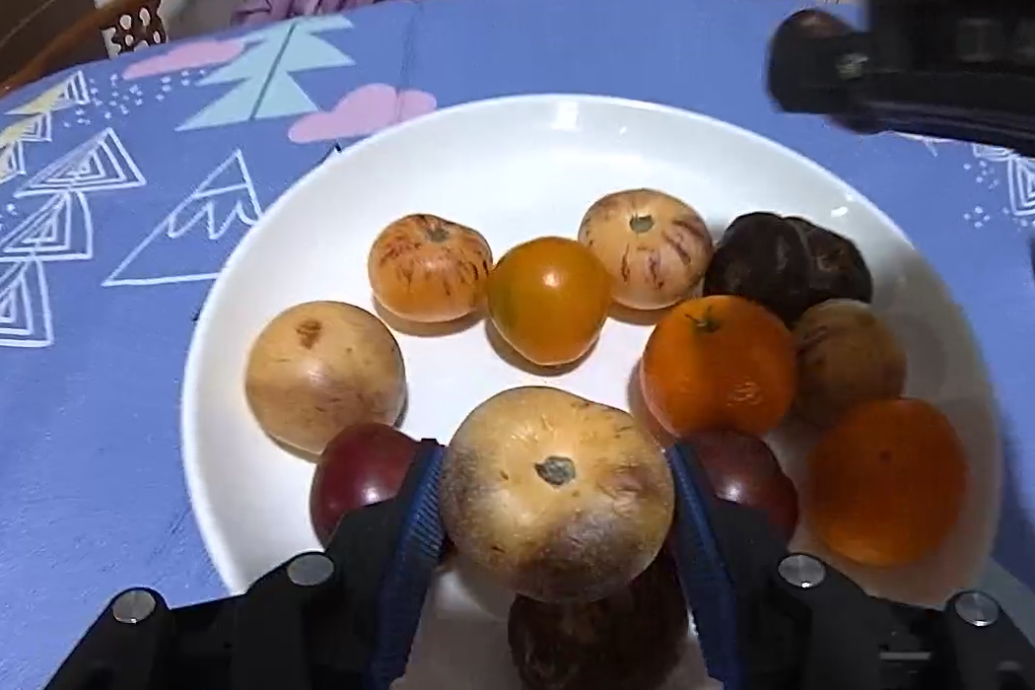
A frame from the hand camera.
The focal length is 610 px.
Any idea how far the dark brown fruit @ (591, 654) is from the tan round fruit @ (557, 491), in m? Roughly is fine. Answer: 0.04 meters
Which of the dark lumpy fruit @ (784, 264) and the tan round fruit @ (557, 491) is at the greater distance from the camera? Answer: the dark lumpy fruit
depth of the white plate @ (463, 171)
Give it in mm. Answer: 239 millimeters
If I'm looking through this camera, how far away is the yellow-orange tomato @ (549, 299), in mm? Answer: 175 millimeters
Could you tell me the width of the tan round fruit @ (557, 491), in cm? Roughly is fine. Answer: 4 centimeters
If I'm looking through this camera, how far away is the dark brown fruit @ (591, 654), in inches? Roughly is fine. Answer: 4 inches
